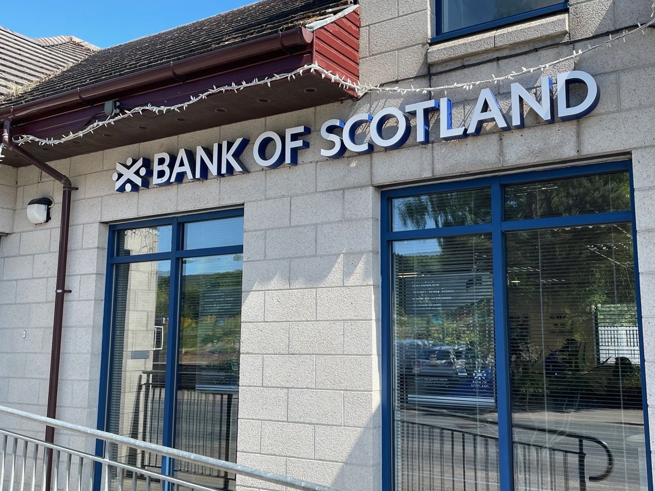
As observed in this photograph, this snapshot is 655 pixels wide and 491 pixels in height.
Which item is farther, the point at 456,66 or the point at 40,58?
the point at 40,58

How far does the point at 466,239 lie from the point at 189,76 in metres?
2.70

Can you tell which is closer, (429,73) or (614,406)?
(614,406)

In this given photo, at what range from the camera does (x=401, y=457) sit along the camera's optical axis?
5.27 m

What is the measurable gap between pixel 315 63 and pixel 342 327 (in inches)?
82.1

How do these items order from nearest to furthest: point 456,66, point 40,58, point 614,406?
point 614,406 → point 456,66 → point 40,58

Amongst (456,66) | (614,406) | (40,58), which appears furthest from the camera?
(40,58)

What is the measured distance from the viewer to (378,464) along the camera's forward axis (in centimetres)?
519

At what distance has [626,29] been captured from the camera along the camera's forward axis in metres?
4.61

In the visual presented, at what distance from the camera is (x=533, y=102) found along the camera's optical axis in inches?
188

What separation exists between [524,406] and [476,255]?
116cm

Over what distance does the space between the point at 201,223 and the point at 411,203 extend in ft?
7.47

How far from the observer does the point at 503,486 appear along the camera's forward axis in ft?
15.6

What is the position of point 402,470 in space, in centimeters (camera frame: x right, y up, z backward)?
(58, -175, -525)

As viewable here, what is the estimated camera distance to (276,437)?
5.65m

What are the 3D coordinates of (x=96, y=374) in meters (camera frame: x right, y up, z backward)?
(-2.42, -1.35, -7.06)

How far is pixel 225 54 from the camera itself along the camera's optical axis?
5.38 m

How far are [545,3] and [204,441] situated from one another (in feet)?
15.7

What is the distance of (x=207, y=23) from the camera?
8457mm

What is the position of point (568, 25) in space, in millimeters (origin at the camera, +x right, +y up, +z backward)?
(1729, 1580, -4837)

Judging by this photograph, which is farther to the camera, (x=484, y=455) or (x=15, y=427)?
(x=15, y=427)

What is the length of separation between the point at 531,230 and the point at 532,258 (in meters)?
0.21

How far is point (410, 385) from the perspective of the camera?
5.31 metres
